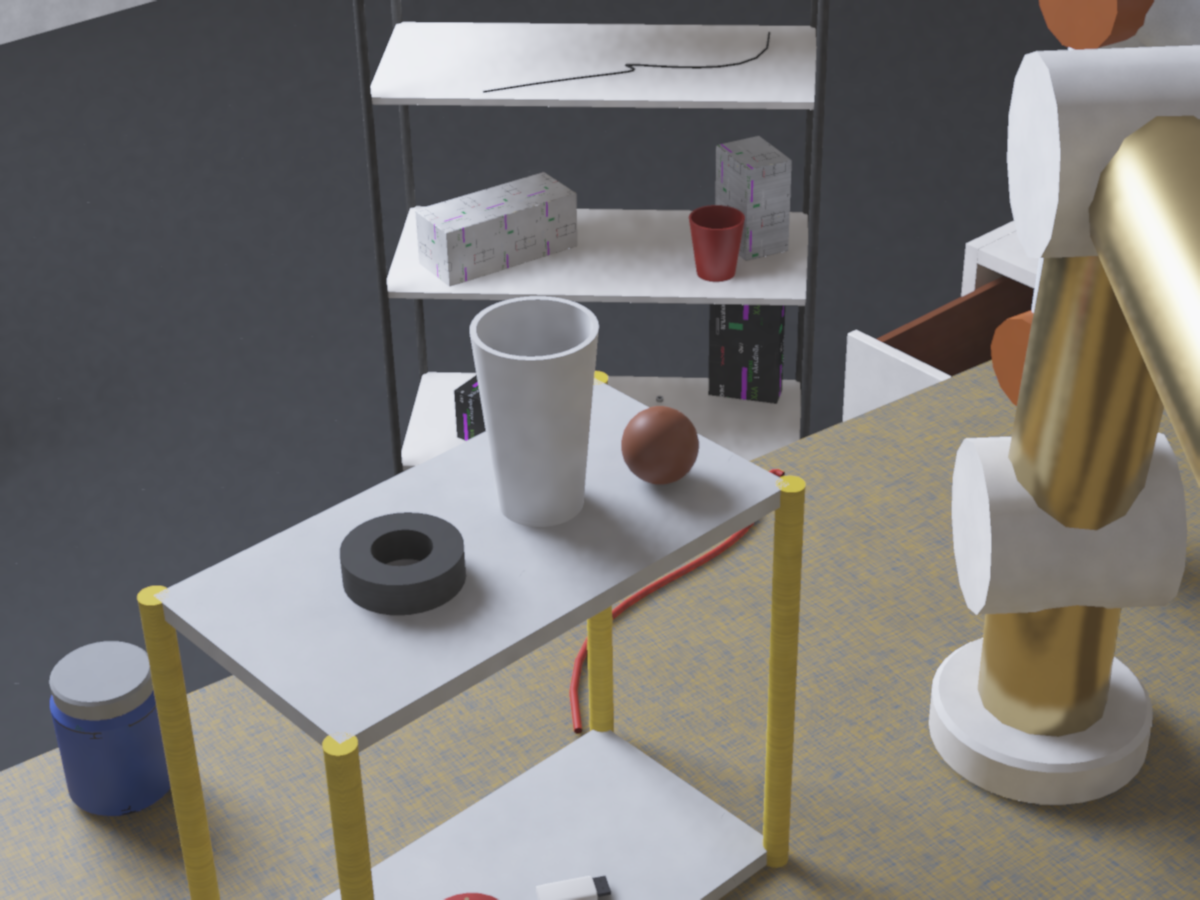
Input: Measure the straight-line distance from pixel column 923, row 804 to the cup at column 537, row 403.
Output: 0.44 m
Input: Is the camera closer to the cup at column 537, row 403 than to the jar at column 108, row 729? (yes/no)
Output: yes
Input: Give me the range from the camera to the plug at column 575, row 889.
Output: 1.21 m
Input: Can you tell how far pixel column 727, row 293 is from the camera?
Output: 2.43 m
Input: depth from camera for pixel column 42, row 724
Output: 2.57 m
Input: how far away is the jar at column 108, row 729 from pixel column 962, row 681
Output: 0.55 m
